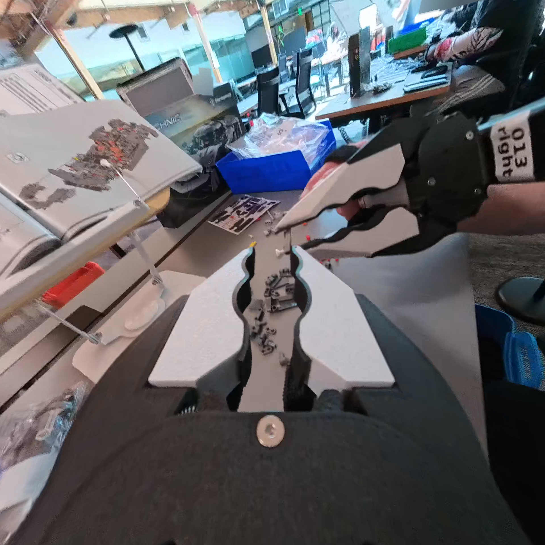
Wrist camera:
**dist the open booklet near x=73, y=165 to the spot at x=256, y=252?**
30.5 cm.

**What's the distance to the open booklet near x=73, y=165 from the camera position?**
32.0 cm.

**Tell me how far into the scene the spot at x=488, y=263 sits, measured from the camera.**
113.8 cm.

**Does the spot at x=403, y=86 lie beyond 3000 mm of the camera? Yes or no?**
No.

